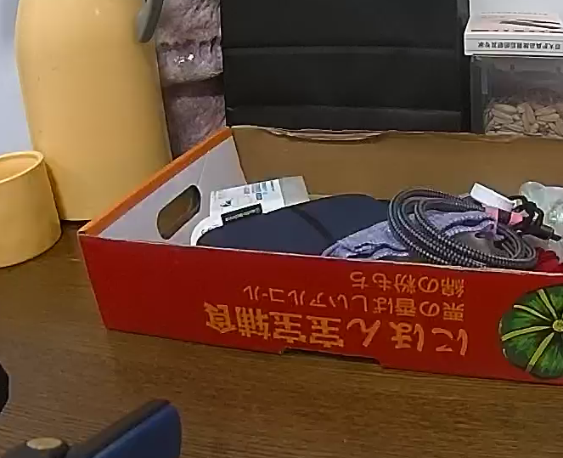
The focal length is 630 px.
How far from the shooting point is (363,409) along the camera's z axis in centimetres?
31.5

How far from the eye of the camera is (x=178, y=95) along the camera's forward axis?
68.9 cm

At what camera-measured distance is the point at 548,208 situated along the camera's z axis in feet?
1.251

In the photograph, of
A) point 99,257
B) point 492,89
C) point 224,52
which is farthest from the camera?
point 224,52

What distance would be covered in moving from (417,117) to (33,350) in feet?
1.338

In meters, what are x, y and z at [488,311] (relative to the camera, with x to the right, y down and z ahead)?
(0.102, 0.041, 0.300)

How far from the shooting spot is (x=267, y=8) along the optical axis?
0.621m

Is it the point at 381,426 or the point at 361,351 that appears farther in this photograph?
the point at 361,351

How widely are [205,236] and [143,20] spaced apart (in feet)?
0.791

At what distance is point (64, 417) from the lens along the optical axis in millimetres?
335

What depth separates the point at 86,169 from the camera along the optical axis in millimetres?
566

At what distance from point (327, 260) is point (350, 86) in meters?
0.341

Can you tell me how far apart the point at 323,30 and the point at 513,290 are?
39.8 cm

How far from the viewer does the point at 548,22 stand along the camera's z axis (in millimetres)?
542

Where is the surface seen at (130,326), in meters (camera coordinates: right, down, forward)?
(-0.099, 0.062, 0.401)

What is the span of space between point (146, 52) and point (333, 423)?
1.314 ft

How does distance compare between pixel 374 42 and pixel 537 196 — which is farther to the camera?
pixel 374 42

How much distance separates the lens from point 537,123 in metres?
0.554

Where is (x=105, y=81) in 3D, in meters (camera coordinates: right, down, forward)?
(-0.160, -0.131, 0.546)

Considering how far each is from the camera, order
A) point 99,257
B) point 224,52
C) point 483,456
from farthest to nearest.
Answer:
1. point 224,52
2. point 99,257
3. point 483,456

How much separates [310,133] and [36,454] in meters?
0.470

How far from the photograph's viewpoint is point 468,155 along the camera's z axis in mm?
493

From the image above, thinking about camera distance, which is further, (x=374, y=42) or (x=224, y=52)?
(x=224, y=52)
